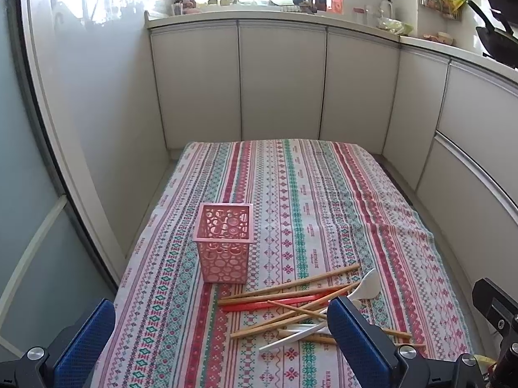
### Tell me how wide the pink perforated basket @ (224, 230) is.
6.9 centimeters

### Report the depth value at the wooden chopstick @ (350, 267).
39.0 centimeters

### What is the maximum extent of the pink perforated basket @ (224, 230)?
12.0 centimeters

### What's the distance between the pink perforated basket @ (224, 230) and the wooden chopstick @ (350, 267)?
22.4 centimeters

